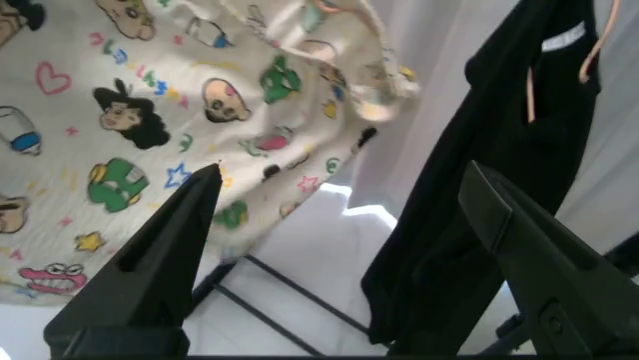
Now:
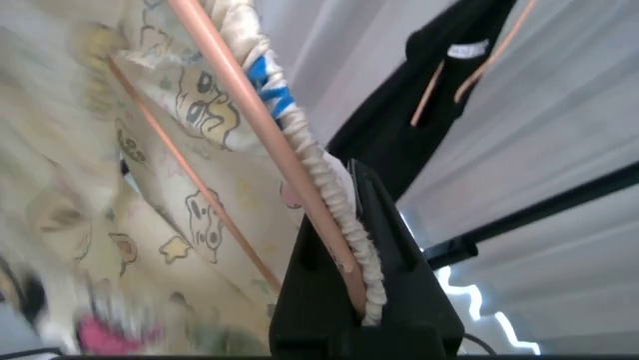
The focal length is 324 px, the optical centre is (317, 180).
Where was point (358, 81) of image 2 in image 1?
[434, 131]
